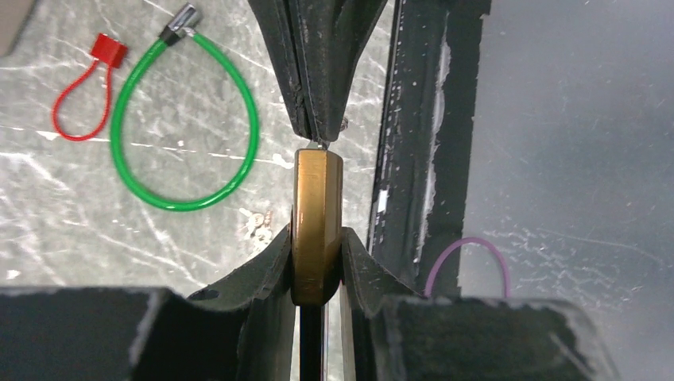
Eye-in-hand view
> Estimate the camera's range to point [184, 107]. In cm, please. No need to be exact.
44 cm
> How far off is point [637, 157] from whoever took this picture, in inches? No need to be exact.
19 in
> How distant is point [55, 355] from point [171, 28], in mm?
487 mm
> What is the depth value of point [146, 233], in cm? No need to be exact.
43 cm
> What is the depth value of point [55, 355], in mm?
31 mm
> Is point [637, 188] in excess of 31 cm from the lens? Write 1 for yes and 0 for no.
1
